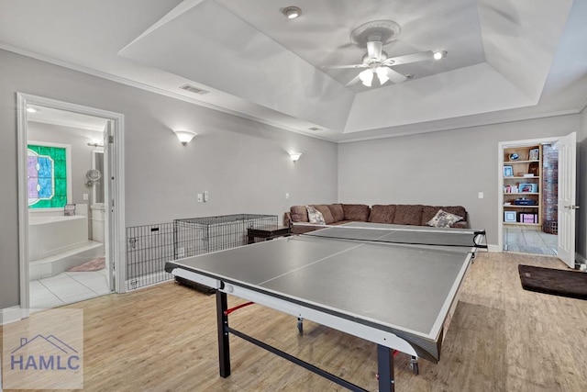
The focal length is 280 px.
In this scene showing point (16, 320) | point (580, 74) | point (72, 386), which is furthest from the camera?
point (580, 74)

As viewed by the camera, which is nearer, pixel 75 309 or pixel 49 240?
pixel 75 309

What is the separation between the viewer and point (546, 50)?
2.73 meters

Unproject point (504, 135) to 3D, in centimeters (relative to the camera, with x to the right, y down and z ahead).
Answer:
(401, -115, 537)

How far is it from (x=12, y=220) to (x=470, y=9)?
5.00m

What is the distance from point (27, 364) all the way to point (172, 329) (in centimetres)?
98

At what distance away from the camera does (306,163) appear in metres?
6.39

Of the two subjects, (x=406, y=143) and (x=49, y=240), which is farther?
(x=406, y=143)

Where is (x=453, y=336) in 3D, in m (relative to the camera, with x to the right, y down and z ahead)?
(1.35, 1.18, 2.38)

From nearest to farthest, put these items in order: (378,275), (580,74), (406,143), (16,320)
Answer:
(378,275)
(16,320)
(580,74)
(406,143)

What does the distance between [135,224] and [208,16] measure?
2.50 meters

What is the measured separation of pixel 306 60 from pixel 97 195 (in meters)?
5.31

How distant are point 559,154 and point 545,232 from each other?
13.2 ft

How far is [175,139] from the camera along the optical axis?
3895 mm

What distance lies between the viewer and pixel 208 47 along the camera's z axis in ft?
10.1

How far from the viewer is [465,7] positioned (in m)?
2.90

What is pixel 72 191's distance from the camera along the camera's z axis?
585 centimetres

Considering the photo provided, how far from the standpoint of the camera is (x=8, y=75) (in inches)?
103

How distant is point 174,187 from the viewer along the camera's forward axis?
3.89 m

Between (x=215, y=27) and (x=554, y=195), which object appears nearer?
(x=215, y=27)

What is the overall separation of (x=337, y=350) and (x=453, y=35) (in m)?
3.74

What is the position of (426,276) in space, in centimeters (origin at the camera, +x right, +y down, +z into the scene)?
(67, 41, 144)

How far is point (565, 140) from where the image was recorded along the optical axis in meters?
4.48
